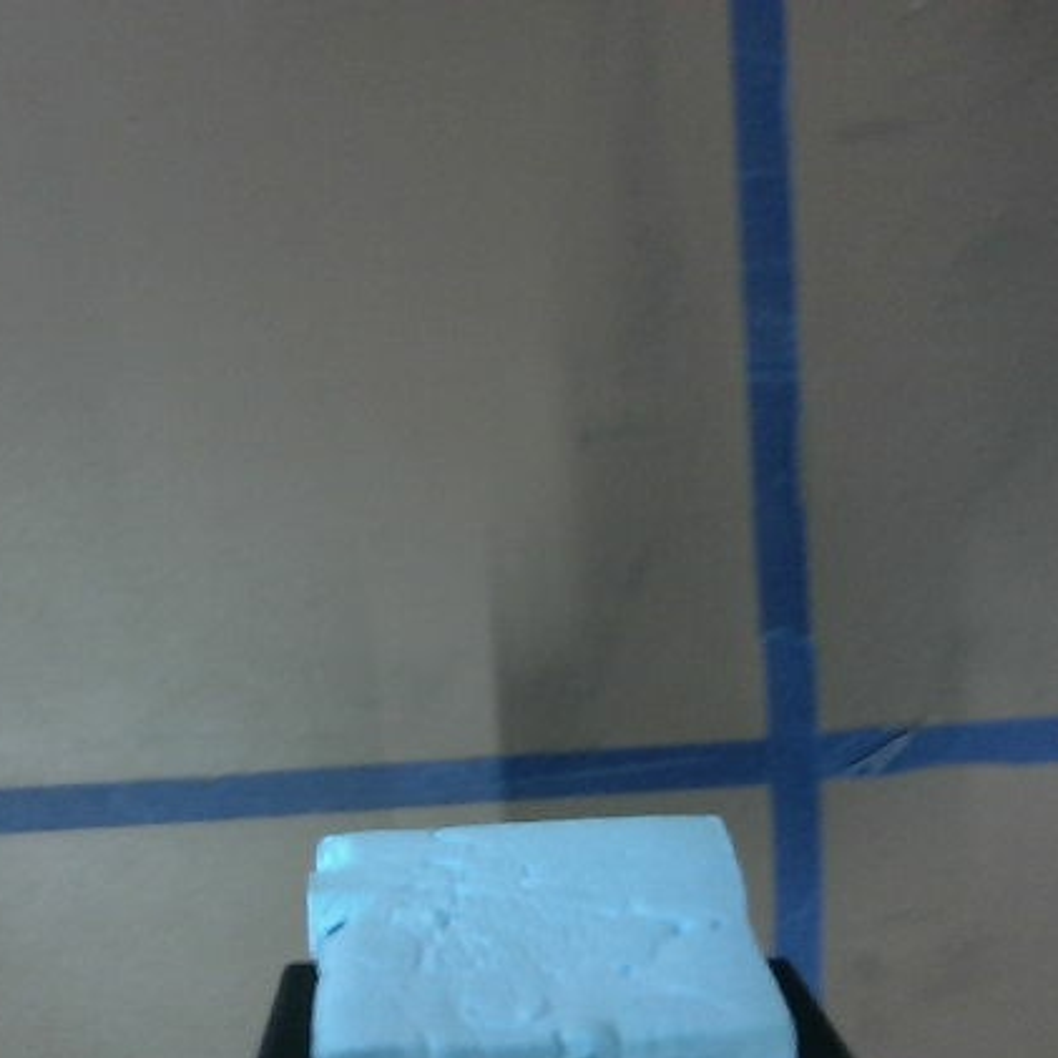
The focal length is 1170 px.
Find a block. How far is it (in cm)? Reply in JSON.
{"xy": [554, 1024], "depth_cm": 13.6}
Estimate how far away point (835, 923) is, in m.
0.243
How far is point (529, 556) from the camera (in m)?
0.229
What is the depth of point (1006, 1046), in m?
0.248
